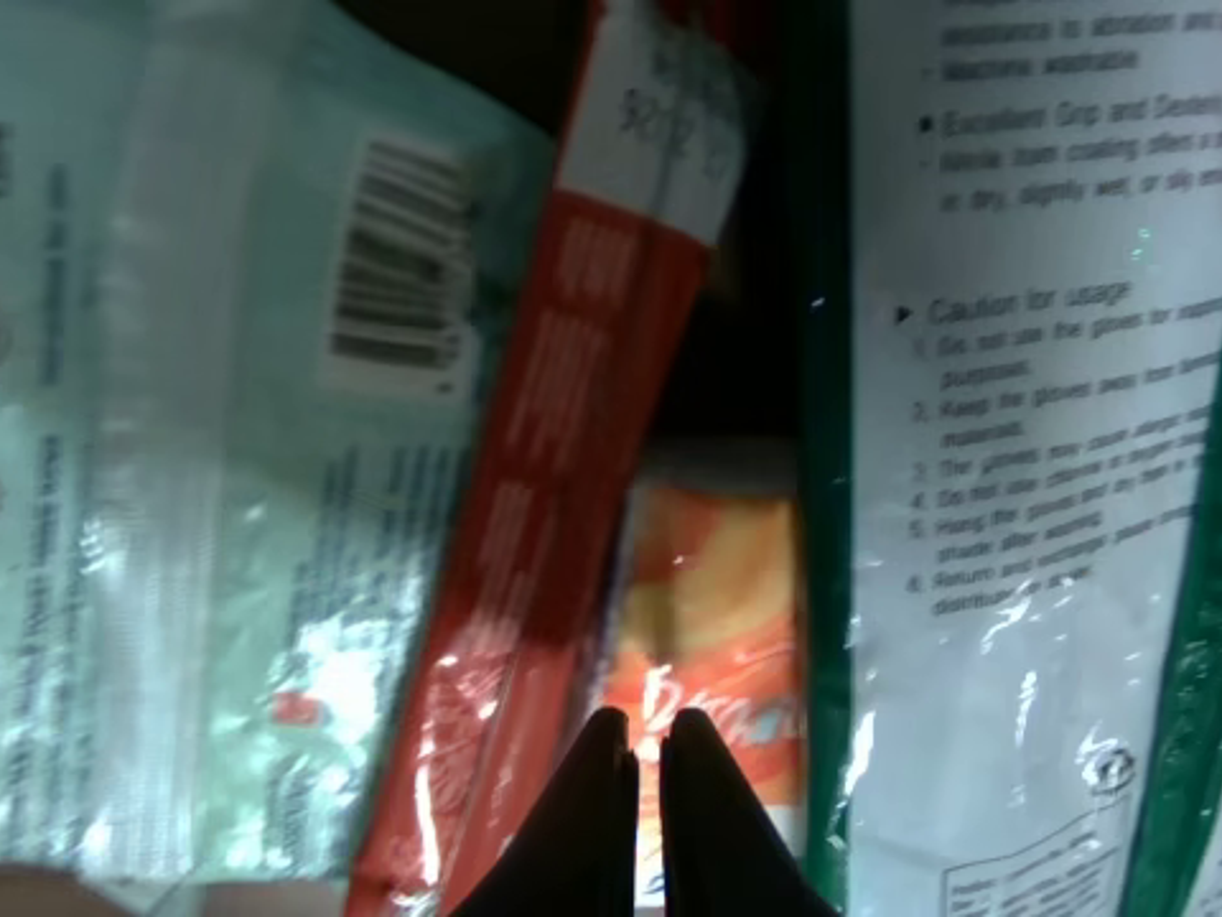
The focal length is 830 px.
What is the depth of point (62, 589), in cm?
9.2
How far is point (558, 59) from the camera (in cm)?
10.2
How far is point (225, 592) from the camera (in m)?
0.10
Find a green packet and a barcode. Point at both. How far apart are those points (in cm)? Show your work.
Green packet: at (184, 207), depth ≈ 8.1 cm
Barcode: at (406, 289), depth ≈ 8.9 cm
Gap across the image ≈ 2.1 cm
Depth gap = 8.9 - 8.1 = 0.8 cm
Distance = √(gap across the image² + depth gap²) = √(2.1² + 0.8²) = 2.2 cm
